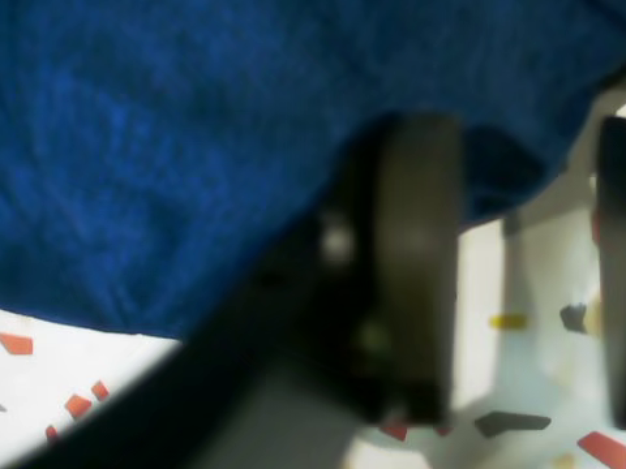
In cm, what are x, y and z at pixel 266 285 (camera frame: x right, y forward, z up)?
(-0.5, 8.8, -0.6)

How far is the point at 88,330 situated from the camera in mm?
239

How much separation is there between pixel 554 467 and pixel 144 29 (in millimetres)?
137

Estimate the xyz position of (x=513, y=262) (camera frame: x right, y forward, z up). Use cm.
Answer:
(4.7, 16.3, -0.7)

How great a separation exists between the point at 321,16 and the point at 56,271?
0.131 meters

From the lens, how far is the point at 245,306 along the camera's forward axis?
0.085 m

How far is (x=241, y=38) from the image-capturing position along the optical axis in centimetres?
14.2

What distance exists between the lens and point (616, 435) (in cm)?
16.1

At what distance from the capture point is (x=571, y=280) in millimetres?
156

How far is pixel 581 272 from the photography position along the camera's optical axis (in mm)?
155

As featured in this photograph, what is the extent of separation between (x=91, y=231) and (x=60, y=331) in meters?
0.067

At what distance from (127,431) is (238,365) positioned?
11mm

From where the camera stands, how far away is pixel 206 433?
67 mm

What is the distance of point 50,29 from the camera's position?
169mm

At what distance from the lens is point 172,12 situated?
15.2 centimetres

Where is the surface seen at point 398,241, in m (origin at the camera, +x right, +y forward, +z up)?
(0.011, 0.089, -0.001)
